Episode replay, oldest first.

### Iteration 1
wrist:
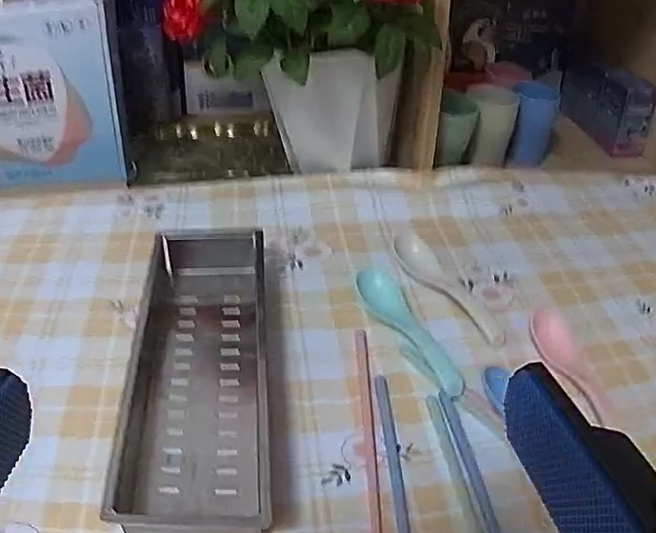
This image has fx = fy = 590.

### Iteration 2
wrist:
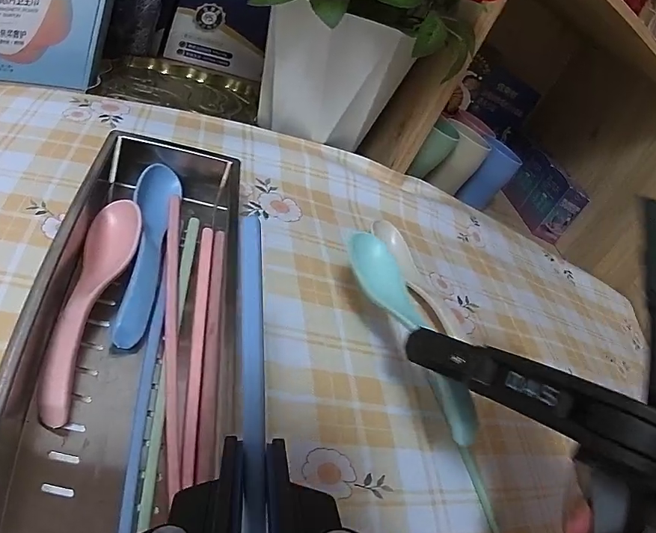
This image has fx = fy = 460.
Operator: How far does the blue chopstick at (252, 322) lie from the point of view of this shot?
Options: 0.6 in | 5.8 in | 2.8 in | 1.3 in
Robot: 5.8 in
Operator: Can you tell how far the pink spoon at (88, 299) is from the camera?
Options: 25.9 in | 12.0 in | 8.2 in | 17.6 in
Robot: 8.2 in
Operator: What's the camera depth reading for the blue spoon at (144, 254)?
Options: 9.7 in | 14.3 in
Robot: 9.7 in
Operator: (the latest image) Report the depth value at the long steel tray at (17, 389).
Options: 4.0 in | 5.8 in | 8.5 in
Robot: 5.8 in
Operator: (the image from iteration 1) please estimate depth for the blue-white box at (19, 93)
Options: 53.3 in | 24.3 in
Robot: 24.3 in
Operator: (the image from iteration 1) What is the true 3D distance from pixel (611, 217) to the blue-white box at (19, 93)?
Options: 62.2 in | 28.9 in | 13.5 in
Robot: 28.9 in
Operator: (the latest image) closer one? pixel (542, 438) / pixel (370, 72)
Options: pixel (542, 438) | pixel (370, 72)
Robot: pixel (542, 438)
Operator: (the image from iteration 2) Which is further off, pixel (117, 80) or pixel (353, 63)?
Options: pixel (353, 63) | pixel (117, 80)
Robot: pixel (117, 80)
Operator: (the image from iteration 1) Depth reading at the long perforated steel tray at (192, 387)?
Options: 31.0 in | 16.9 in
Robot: 16.9 in
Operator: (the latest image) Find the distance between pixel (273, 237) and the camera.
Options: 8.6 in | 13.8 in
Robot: 13.8 in
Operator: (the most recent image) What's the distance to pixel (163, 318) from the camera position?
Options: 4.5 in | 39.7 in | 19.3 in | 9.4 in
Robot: 9.4 in
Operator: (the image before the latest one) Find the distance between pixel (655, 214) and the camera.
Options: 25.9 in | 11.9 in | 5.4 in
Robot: 25.9 in
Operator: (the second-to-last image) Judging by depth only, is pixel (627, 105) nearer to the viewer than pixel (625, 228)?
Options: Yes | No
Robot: No
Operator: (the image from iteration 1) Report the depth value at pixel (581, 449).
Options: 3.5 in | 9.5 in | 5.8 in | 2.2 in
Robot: 3.5 in
